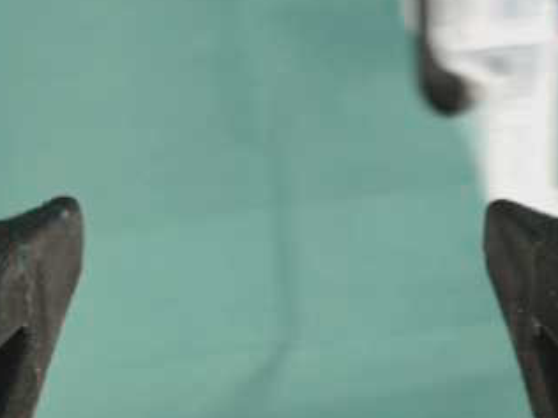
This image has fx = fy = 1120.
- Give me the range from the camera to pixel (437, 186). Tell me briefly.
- Looks like 0.448 meters.
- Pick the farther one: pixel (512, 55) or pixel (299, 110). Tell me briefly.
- Farther: pixel (299, 110)
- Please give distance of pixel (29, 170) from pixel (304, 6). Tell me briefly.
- Estimated: 0.122 meters.
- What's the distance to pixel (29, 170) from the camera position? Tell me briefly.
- 0.429 meters from the camera.
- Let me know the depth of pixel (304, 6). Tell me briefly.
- It's about 0.410 meters away.
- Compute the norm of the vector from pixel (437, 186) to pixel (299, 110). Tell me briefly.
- Roughly 0.065 meters in a straight line.
